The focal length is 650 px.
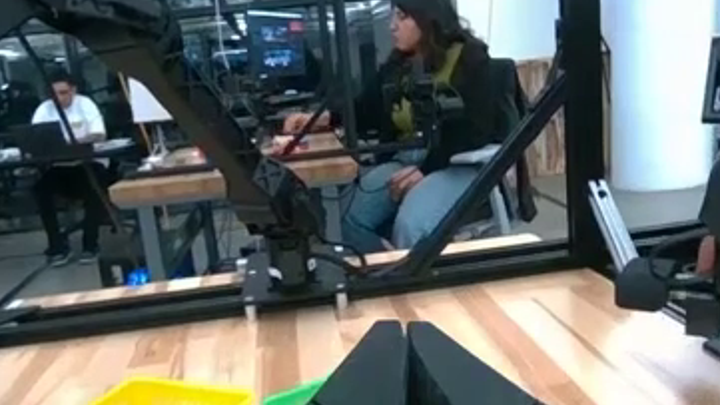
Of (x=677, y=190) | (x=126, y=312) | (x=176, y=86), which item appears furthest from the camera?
(x=677, y=190)

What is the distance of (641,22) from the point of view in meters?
3.923

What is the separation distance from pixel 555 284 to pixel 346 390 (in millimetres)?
717

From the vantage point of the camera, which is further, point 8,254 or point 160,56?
point 8,254

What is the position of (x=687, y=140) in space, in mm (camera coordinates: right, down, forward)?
(2000, -376, 3999)

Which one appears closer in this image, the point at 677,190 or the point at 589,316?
the point at 589,316

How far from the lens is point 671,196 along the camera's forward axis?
3911 mm

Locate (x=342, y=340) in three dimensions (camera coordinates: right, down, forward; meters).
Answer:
(-0.019, 0.141, 0.654)

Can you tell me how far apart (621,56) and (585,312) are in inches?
146.15

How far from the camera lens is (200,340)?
0.691 m

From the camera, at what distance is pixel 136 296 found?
2.692 ft

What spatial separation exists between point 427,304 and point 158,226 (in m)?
1.433

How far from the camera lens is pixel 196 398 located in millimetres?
454

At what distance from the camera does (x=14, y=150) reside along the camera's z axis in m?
3.866

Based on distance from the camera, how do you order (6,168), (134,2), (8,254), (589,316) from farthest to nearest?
(8,254) > (6,168) > (589,316) > (134,2)

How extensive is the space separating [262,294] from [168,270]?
1.400 m

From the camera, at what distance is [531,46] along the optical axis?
4.382m

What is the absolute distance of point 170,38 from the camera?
1.940 ft

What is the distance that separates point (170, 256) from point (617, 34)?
308.2 cm

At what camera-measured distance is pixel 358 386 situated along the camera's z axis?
0.256ft

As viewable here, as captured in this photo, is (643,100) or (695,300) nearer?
(695,300)

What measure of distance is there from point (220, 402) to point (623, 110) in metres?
4.040

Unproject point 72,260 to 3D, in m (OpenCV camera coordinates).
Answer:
(-1.737, 0.350, 3.846)
